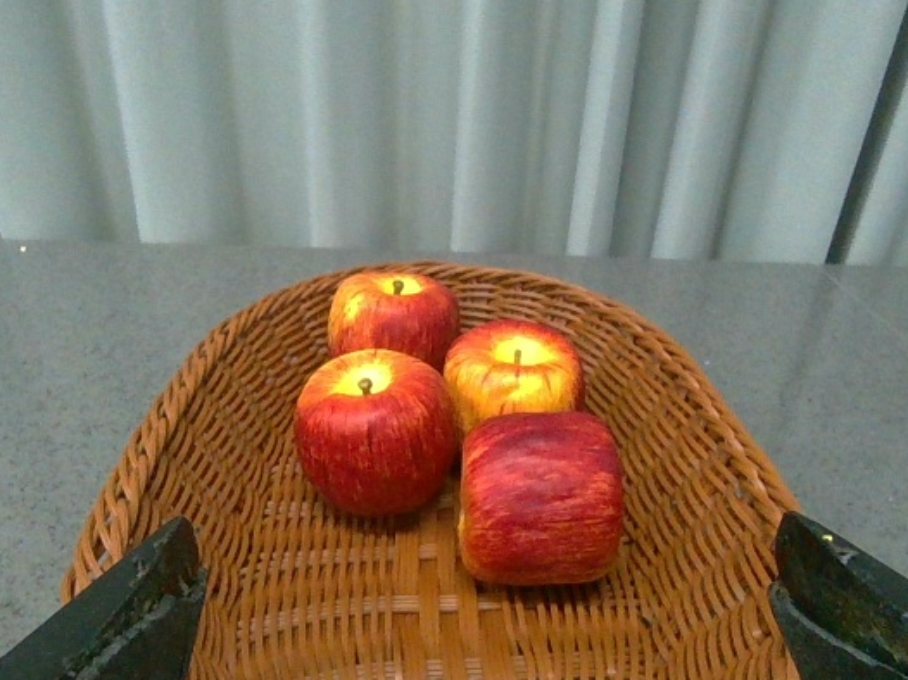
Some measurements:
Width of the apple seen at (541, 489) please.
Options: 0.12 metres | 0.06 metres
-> 0.06 metres
